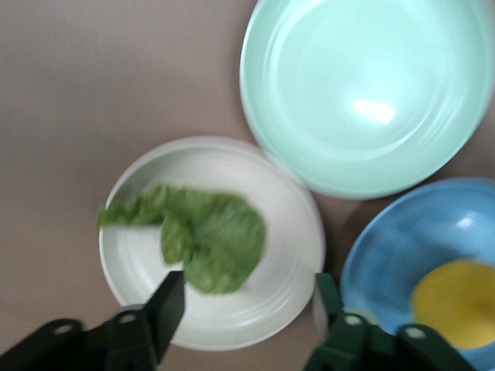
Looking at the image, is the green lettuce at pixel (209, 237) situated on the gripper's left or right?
Left

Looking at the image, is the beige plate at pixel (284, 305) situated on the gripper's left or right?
Right

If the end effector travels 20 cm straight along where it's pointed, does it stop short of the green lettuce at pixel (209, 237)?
Nope

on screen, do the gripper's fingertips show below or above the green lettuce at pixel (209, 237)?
Below

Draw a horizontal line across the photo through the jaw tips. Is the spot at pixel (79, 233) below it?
Nope

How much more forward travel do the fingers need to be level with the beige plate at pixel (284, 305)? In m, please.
About 0.132 m

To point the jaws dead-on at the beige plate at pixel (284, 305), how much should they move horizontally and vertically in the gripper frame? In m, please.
0.024 m to the right; 0.072 m down

